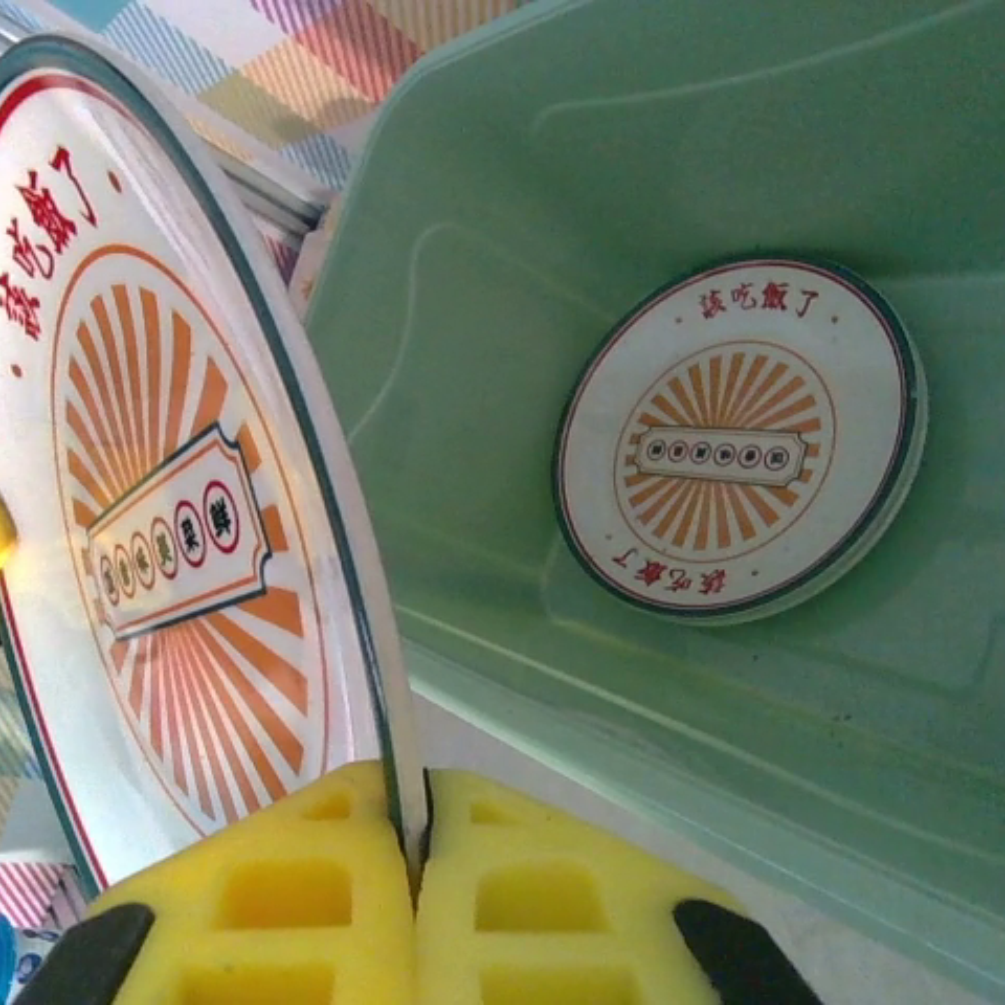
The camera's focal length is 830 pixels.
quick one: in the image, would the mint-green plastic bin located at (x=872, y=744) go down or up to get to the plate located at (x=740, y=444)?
up

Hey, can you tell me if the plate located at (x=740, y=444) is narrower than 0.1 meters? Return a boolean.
false

